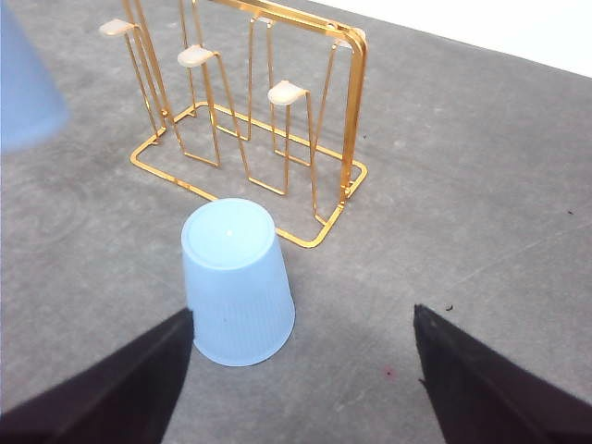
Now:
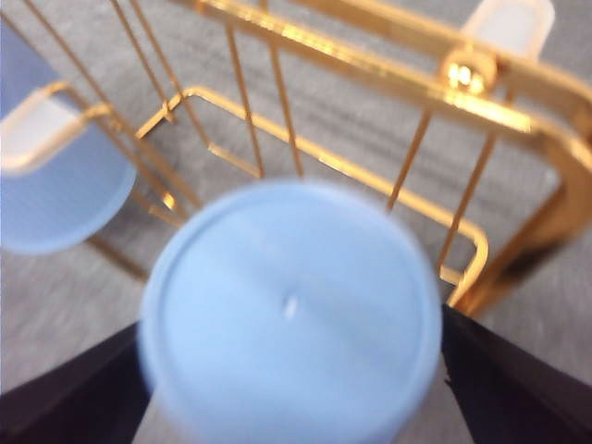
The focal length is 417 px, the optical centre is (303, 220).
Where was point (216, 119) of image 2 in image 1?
[219, 117]
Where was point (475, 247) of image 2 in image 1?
[361, 169]
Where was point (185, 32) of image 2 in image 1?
[196, 77]
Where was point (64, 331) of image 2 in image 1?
[135, 208]
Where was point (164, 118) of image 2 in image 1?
[186, 116]
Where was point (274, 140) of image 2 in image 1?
[253, 126]
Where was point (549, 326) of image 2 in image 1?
[396, 199]
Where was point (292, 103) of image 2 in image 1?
[263, 111]
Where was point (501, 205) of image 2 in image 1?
[374, 154]
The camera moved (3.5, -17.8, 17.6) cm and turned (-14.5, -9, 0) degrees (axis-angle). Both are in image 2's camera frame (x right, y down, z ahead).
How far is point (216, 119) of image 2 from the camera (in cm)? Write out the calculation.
In image 1: (219, 117)
Lens distortion: small
Corrected for the turn = (219, 117) rotated by (14.5, 9, 0) degrees = (281, -2)
Shift in y = -2 - 119 = -121 px
Pixels from centre = -2 - 220 = -222 px
Depth = (focal length * move down - pixels from centre * move ahead) / shift = (417 * (-17.8) - (-222) * 17.6) / (-121) = (-7422.6 - (-3907.2)) / (-121) = -3515.4 / (-121) = 29.1 cm
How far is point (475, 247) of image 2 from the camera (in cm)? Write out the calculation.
In image 1: (361, 169)
Lens distortion: small
Corrected for the turn = (361, 169) rotated by (14.5, 9, 0) degrees = (437, 52)
Shift in y = 52 - 247 = -195 px
Pixels from centre = 52 - 220 = -168 px
Depth = (focal length * move down - pixels from centre * move ahead) / shift = (417 * (-17.8) - (-168) * 17.6) / (-195) = (-7422.6 - (-2956.8)) / (-195) = -4465.8 / (-195) = 22.9 cm
